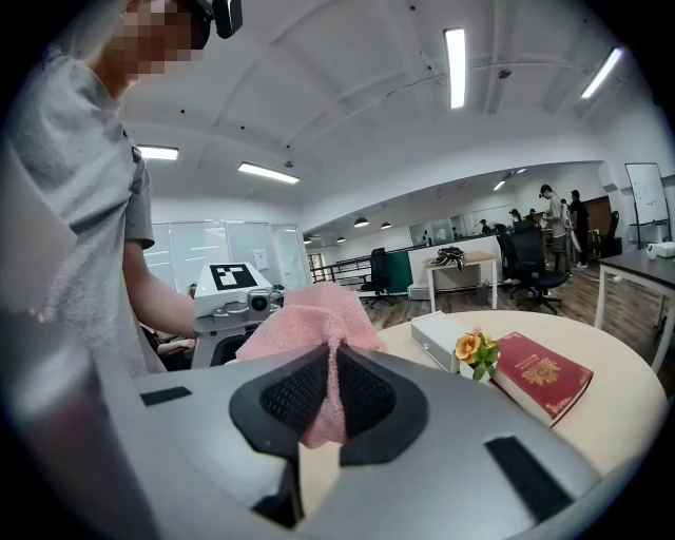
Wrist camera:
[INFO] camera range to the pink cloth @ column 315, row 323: 11.7 centimeters.
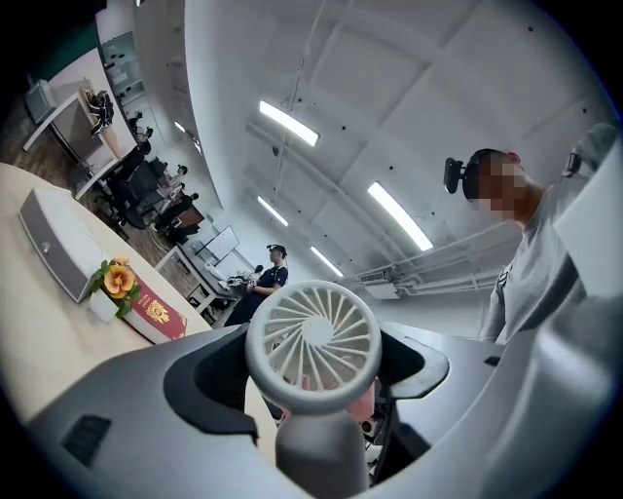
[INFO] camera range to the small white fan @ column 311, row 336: 8.9 centimeters.
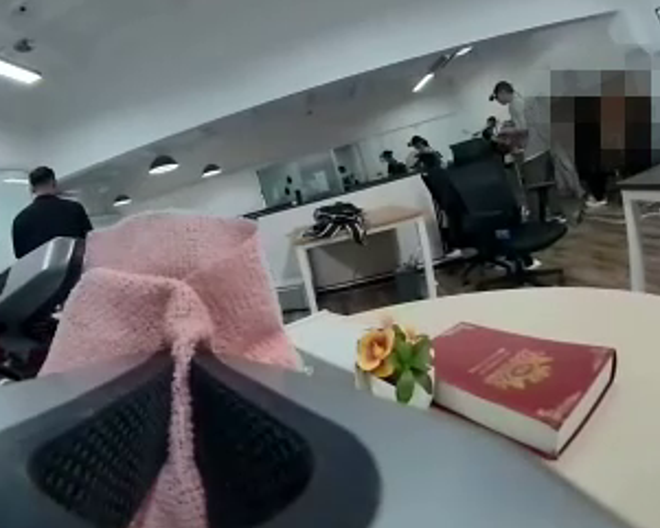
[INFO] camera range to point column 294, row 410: 8.1 centimeters.
